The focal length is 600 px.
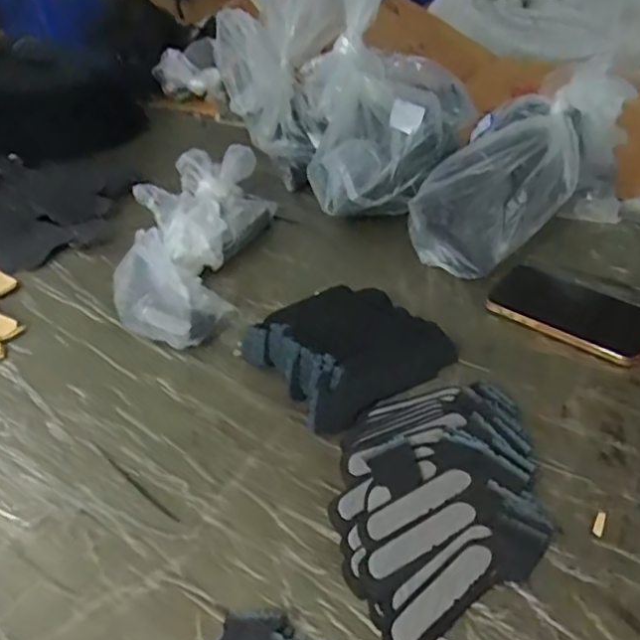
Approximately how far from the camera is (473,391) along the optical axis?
1.552 ft

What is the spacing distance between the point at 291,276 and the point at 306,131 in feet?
0.689

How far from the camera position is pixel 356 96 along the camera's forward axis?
0.648m

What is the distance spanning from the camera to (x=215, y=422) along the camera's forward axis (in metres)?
0.517

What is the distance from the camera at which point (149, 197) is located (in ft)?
2.212

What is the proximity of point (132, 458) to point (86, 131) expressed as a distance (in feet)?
2.012

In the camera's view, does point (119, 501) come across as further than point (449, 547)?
Yes

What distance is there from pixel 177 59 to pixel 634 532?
951mm

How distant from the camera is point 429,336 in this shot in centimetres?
53.8

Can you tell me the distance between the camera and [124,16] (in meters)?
1.436

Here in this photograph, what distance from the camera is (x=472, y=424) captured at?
0.446 metres

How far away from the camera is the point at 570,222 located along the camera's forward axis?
0.651 metres

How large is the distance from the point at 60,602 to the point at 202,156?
0.503m

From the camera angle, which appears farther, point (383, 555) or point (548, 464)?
point (548, 464)

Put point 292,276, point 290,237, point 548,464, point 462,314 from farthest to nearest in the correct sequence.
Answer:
point 290,237, point 292,276, point 462,314, point 548,464

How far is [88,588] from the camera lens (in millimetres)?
419

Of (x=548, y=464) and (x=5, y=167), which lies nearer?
(x=548, y=464)

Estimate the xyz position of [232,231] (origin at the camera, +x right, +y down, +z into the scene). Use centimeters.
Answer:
(-9.9, -10.1, 68.1)

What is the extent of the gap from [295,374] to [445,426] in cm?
13.6

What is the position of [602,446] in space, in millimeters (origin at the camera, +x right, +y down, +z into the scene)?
(211, 94, 439)

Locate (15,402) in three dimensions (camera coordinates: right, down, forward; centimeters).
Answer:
(-27.7, 7.5, 56.1)

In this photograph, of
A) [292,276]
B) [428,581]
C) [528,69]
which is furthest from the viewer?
[528,69]

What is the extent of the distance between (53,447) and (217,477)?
150 millimetres
